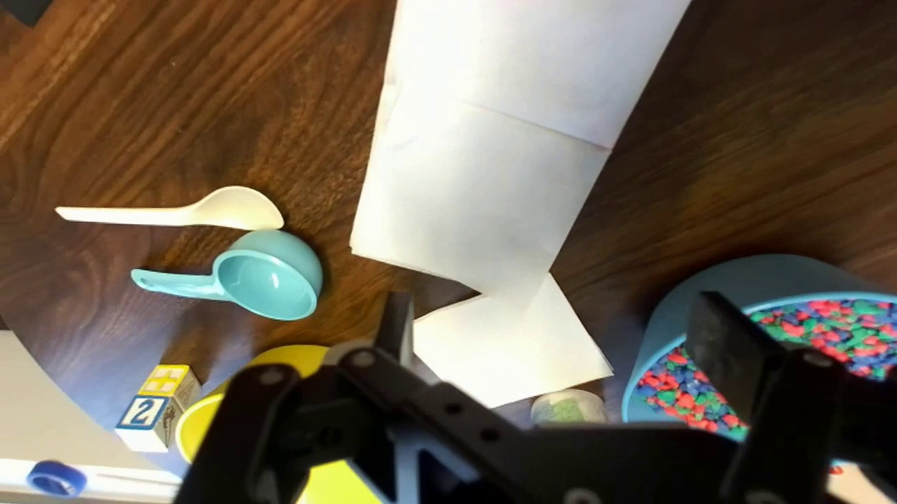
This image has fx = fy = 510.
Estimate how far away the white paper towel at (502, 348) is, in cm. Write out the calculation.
Physical span ≈ 12.2 cm
Edges: (433, 371), (581, 324)
Span in the image = √((581 − 433)² + (371 − 324)²) = 155 px
Distance from the camera = focal length × physical span / span in the image = 510 × 12.2 / 155 = 40.1 cm
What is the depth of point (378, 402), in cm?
10.1
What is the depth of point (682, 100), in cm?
24.8
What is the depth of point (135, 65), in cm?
25.7
